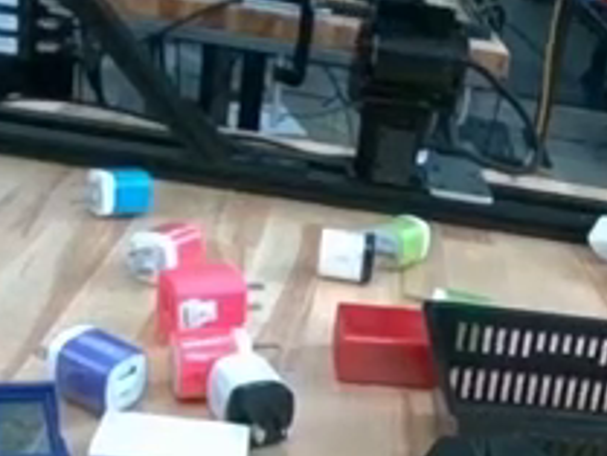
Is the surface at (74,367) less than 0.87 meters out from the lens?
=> Yes.
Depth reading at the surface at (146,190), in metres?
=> 0.683 meters.
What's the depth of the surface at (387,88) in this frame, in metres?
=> 0.725 meters.
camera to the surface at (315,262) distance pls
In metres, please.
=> 0.645 meters.
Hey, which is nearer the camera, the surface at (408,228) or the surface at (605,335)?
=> The surface at (605,335).
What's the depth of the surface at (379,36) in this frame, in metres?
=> 0.705 meters.
